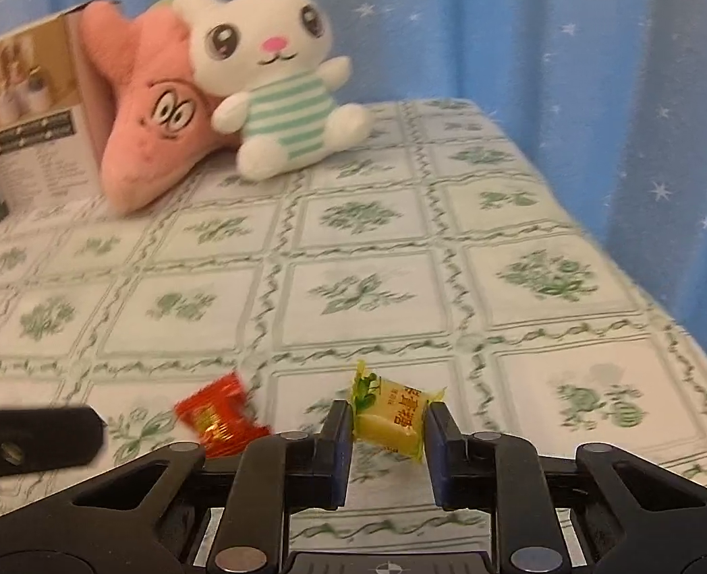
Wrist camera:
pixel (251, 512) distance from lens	0.07 m
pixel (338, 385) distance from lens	0.22 m
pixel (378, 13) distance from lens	0.52 m
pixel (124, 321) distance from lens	0.27 m
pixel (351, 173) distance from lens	0.40 m
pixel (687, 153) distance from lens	0.54 m
